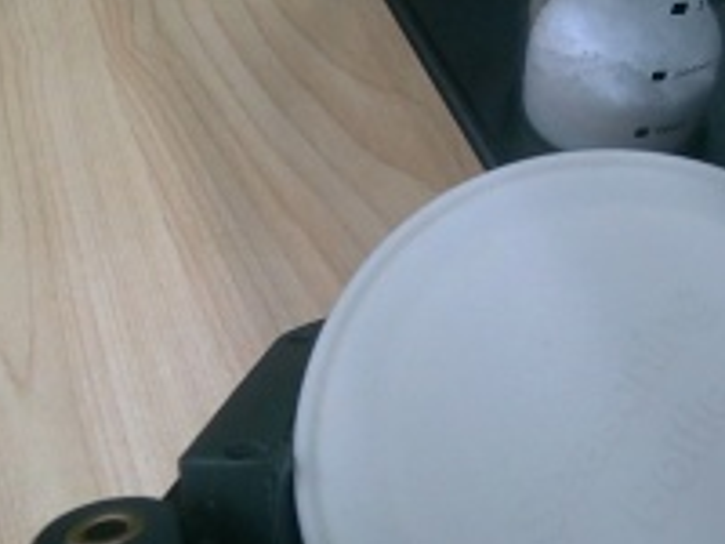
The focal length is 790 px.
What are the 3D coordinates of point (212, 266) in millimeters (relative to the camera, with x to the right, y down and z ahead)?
(-43, -1, 246)

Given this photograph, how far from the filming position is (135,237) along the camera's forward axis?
25.5cm

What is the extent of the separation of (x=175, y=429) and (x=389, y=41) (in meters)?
0.145

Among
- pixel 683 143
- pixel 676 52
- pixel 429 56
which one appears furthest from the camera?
pixel 429 56

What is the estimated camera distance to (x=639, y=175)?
8.1cm

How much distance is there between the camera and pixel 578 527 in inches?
2.65

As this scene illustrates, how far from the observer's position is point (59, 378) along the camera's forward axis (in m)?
0.236

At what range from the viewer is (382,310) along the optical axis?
8.1 centimetres

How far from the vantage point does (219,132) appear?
0.881 feet

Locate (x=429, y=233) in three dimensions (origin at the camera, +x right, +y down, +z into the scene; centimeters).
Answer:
(0.7, -0.4, 8.4)

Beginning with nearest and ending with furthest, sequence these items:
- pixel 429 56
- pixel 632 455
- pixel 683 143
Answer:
1. pixel 632 455
2. pixel 683 143
3. pixel 429 56

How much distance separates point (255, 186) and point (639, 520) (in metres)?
0.204

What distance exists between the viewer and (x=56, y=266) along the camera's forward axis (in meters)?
0.254

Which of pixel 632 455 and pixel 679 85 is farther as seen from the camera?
pixel 679 85

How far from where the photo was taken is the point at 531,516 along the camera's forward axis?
0.225 feet

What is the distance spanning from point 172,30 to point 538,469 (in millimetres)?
255

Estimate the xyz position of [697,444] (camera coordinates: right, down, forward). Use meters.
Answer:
(0.031, 0.016, 0.068)

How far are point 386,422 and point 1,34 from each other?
27.3cm

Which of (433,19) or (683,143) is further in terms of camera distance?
(433,19)

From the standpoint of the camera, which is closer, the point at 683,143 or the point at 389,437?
the point at 389,437

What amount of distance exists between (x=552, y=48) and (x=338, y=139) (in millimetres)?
83

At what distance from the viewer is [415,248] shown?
83 mm

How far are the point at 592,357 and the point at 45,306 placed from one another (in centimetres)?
20.7
